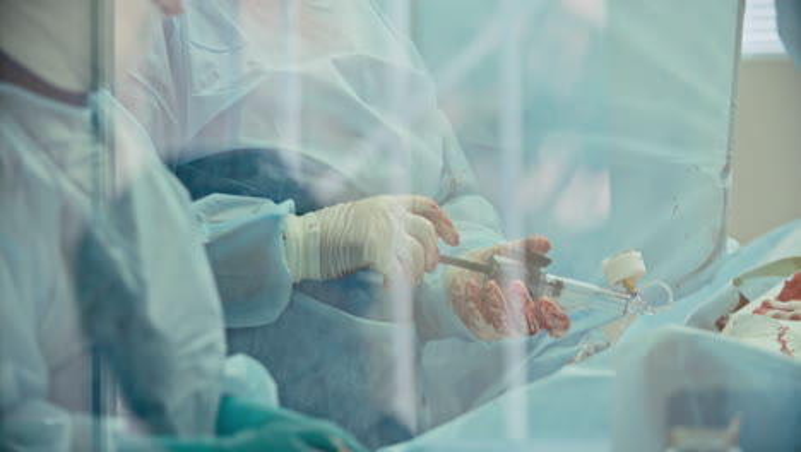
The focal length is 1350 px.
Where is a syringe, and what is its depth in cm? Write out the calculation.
Pixel: (557, 285)
Endpoints: (442, 255), (654, 310)
Size in pixels = sqrt((654 - 442)^2 + (310 - 255)^2) = 219 px
Actual size ≈ 23.2 cm
Distance from the camera = focal length * actual size / size in pixels = 1350 * 23.2 / 219 = 143.0 cm
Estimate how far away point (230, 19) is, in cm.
137.1
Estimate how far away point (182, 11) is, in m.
1.363
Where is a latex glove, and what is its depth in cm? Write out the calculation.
Pixel: (368, 238)
Endpoints: (284, 247), (457, 231)
Size in pixels = sqrt((457 - 284)^2 + (247 - 231)^2) = 174 px
Actual size ≈ 17.5 cm
Distance from the camera = focal length * actual size / size in pixels = 1350 * 17.5 / 174 = 135.8 cm
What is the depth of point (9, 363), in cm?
118.3
